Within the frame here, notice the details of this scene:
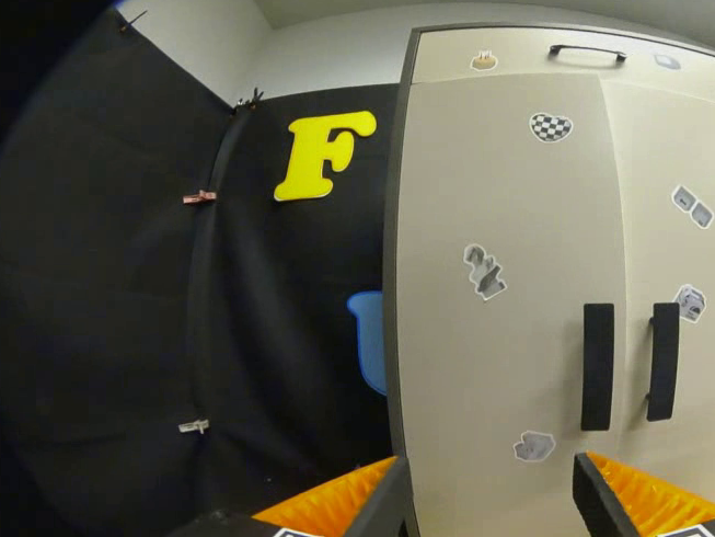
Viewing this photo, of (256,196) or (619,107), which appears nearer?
(619,107)

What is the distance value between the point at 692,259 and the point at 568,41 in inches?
16.74

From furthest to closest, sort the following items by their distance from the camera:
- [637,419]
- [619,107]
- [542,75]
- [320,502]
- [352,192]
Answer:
[352,192] > [542,75] > [619,107] > [637,419] > [320,502]

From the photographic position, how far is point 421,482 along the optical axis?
1.180 feet

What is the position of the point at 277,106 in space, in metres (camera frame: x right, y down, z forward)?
(-0.334, -0.627, 1.103)

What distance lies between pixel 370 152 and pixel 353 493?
39.93 inches

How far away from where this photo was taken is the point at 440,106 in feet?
1.360

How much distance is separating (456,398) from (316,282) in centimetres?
67.6

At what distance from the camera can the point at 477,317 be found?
1.153 ft

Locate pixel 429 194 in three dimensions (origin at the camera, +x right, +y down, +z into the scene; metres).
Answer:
(0.080, -0.099, 0.397)

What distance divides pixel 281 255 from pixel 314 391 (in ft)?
1.436

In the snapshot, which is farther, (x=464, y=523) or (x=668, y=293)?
(x=464, y=523)

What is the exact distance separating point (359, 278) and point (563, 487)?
0.756m

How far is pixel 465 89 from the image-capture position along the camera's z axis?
405mm

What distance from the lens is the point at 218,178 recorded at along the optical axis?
3.497 ft

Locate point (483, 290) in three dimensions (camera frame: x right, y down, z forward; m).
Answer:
(0.133, 0.027, 0.352)

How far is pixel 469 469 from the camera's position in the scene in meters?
0.334

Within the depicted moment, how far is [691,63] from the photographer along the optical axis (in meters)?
0.272

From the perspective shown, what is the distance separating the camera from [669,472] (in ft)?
0.719

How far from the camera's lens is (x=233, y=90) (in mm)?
1169

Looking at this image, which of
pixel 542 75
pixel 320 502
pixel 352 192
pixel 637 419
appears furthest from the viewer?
pixel 352 192

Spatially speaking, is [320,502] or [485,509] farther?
[485,509]

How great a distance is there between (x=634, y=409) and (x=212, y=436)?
43.76 inches
